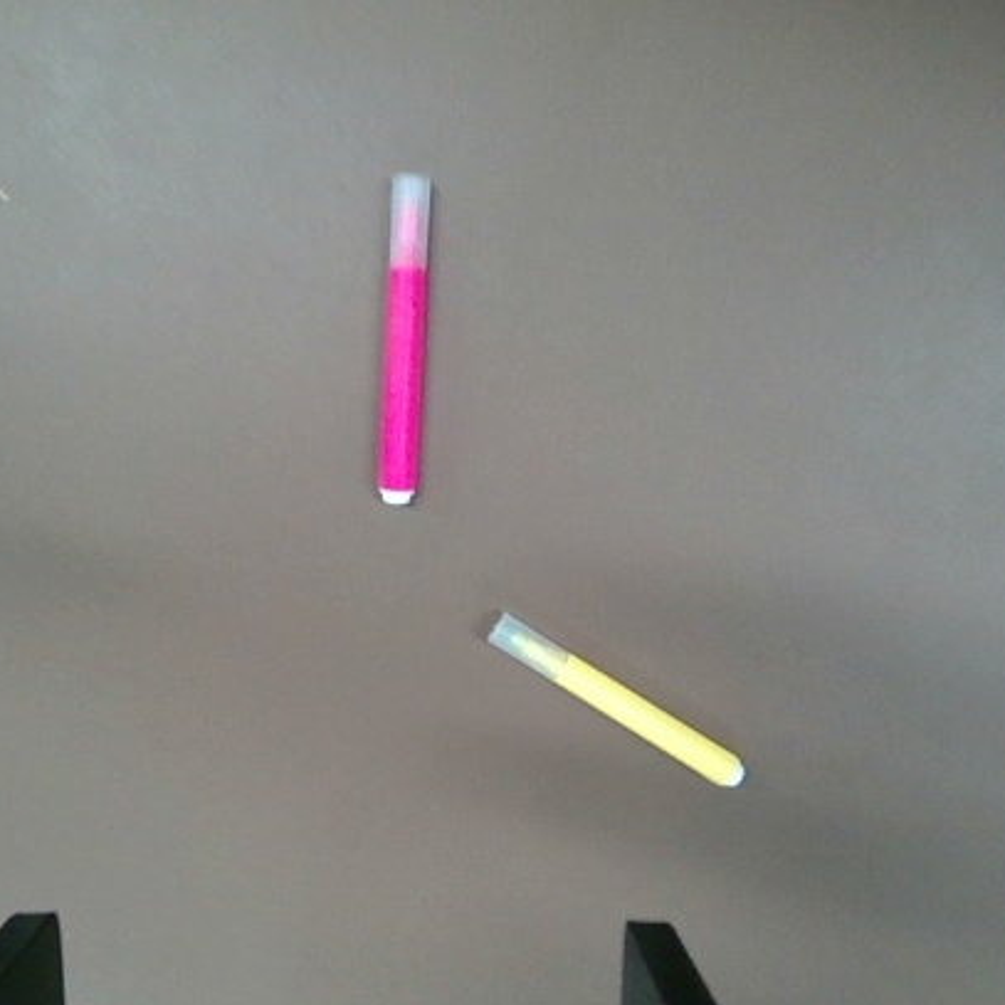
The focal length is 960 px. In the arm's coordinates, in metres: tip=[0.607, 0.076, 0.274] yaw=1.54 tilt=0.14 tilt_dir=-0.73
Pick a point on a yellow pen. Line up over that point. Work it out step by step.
Yellow pen: pixel (512, 635)
Spot straight below the gripper: (442, 591)
Error right in the picture: about 0.032 m
Error up in the picture: about -0.020 m
Picture right, in the arm's axes = (cos(yaw), sin(yaw)) = (cos(1.54), sin(1.54)) = (0.031, 1.000)
Picture up, in the arm's axes = (-sin(yaw), cos(yaw)) = (-1.000, 0.031)
Move = error right * picture right + error up * picture up = 0.032 * (0.031, 1.000) + (-0.020) * (-1.000, 0.031) = (0.021, 0.031) m
Target = tip + move = (0.607, 0.076) + (0.021, 0.031) = (0.628, 0.107) m
Length of the move = sqrt(0.021^2 + 0.031^2) = 0.037 m
Already lined up (within 0.02 m)? 0.037 >= 0.02, so no
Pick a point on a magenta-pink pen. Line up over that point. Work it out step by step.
Magenta-pink pen: pixel (413, 191)
Spot straight below the gripper: (442, 591)
Error right in the picture: about -0.010 m
Error up in the picture: about 0.168 m
Picture right, in the arm's axes = (cos(yaw), sin(yaw)) = (cos(1.54), sin(1.54)) = (0.031, 1.000)
Picture up, in the arm's axes = (-sin(yaw), cos(yaw)) = (-1.000, 0.031)
Move = error right * picture right + error up * picture up = -0.010 * (0.031, 1.000) + 0.168 * (-1.000, 0.031) = (-0.168, -0.005) m
Target = tip + move = (0.607, 0.076) + (-0.168, -0.005) = (0.439, 0.071) m
Length of the move = sqrt((-0.168)^2 + (-0.005)^2) = 0.168 m
Already lined up (within 0.02 m)? 0.168 >= 0.02, so no
